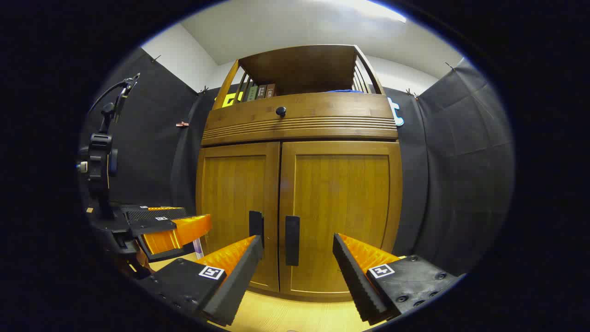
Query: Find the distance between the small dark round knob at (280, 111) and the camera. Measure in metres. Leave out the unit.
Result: 0.344
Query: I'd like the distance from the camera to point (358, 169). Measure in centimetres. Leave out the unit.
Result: 29.5
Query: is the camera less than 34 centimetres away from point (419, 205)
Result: no
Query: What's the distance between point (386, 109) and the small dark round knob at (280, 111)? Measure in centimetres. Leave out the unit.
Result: 27.7
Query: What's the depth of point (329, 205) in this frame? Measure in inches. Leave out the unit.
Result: 11.8
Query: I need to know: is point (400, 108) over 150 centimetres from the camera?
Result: no
